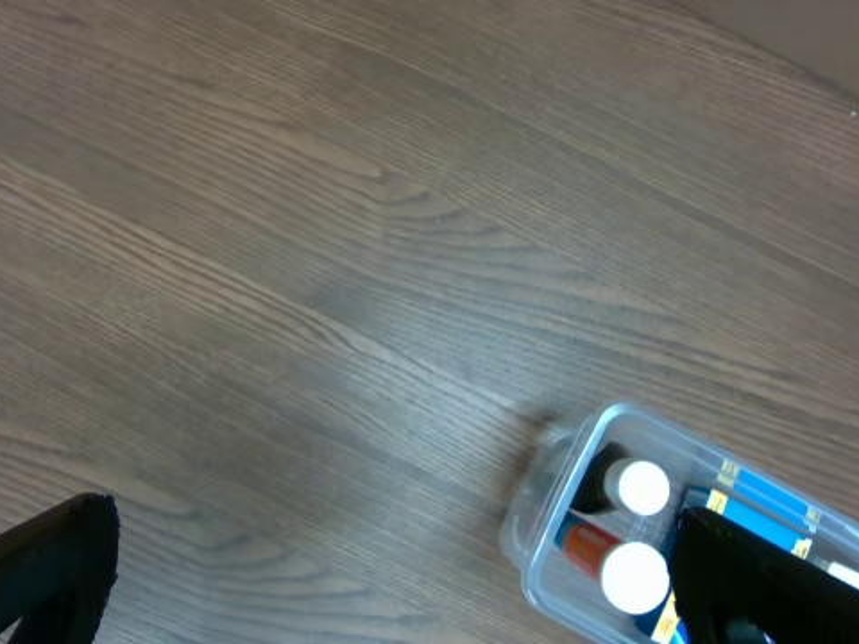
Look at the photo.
which way would the container at 623,417 have to go, left or right, to be in the middle of the frame horizontally? -> Left.
In the image, to move the white cap at 634,569 to the container at 623,417, is the direction down or up? -> Up.
In which horizontal direction must the white cap at 634,569 be translated to be centred in the frame? -> Left.
Is the white cap at 634,569 too wide to fit between the fingers when they open to 7 centimetres? -> Nope.
